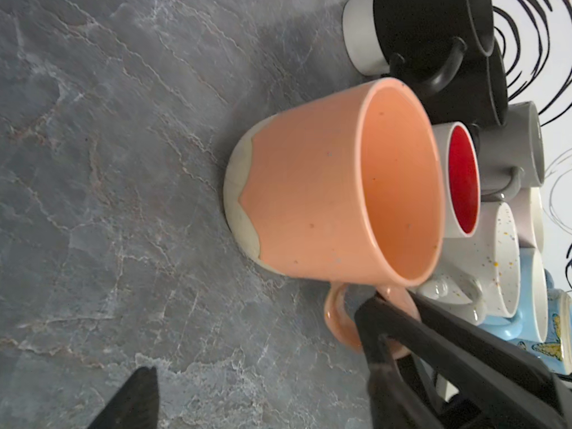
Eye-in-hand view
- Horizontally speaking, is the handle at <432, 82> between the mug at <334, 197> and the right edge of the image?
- yes
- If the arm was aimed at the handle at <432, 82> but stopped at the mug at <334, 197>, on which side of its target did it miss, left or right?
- left
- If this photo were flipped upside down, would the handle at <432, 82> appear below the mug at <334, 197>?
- yes
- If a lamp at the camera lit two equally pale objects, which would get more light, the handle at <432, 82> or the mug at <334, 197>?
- the mug
